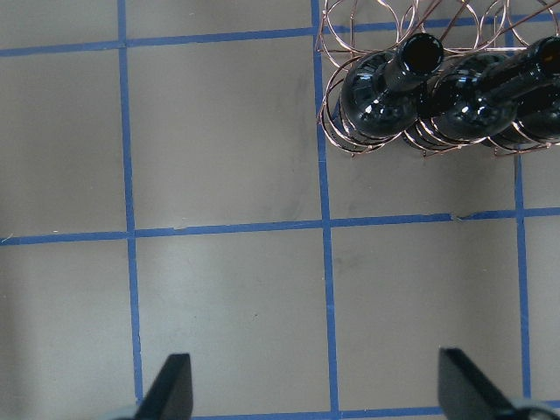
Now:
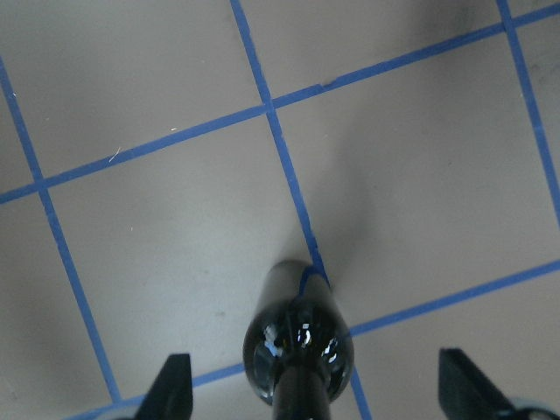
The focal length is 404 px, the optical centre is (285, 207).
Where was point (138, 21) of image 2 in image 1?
[51, 145]
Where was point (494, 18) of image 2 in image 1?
[317, 216]
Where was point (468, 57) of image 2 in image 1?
[289, 239]
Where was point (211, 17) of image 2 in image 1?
[105, 157]
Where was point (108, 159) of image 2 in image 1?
[1, 240]
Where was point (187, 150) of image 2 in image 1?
[61, 250]
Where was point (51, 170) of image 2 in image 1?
out of view
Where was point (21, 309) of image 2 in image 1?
out of view
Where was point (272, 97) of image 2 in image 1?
[135, 228]
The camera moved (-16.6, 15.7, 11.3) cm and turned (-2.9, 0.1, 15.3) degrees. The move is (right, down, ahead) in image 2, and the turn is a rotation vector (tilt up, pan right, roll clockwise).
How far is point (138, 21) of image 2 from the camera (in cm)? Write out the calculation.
In image 1: (51, 145)
Lens distortion: small
Corrected for the turn = (51, 145) rotated by (2.9, -0.1, -15.3) degrees = (38, 189)
Shift in y = 189 − 21 = 168 px
Pixels from centre = 189 − 207 = -18 px
Depth = (focal length × move down − pixels from centre × move ahead) ÷ shift = (404 × 15.7 − (-18) × 11.3) ÷ 168 = (6342.8 − (-203.4)) ÷ 168 = 6546.2 ÷ 168 = 39.0 cm
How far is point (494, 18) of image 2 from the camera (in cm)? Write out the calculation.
In image 1: (317, 216)
Lens distortion: small
Corrected for the turn = (317, 216) rotated by (2.9, -0.1, -15.3) degrees = (315, 187)
Shift in x = 315 − 494 = -179 px
Pixels from centre = 315 − 285 = 30 px
Depth = (focal length × move right − pixels from centre × move ahead) ÷ shift = (404 × (-16.6) − 30 × 11.3) ÷ (-179) = (-6706.4 − 339) ÷ (-179) = -7045.4 ÷ (-179) = 39.4 cm
